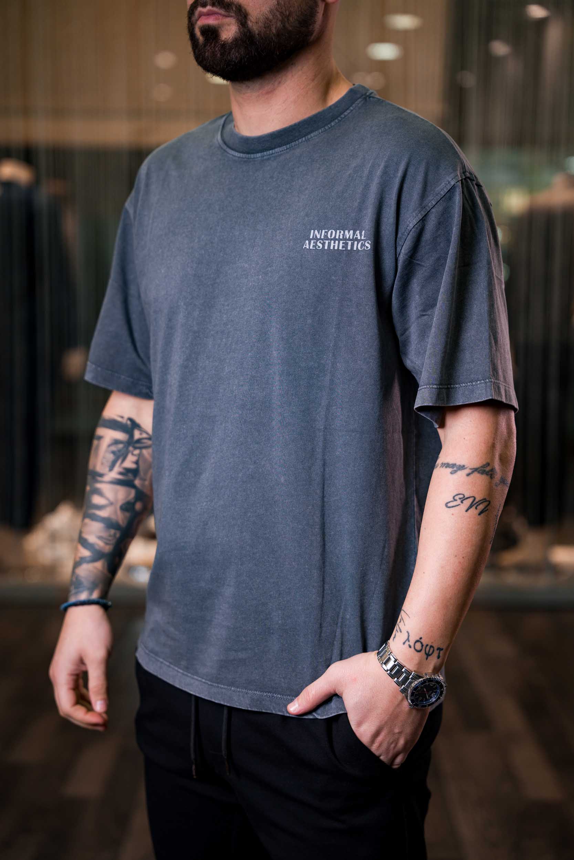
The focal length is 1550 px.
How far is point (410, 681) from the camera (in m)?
1.63
